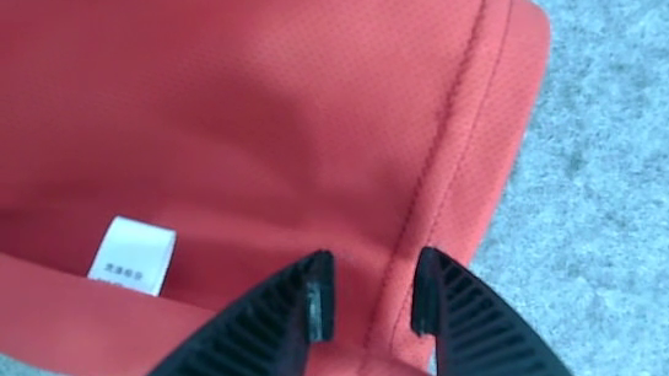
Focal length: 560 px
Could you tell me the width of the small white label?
17 millimeters
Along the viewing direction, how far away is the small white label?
133 millimeters
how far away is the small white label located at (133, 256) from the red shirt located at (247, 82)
49 millimeters
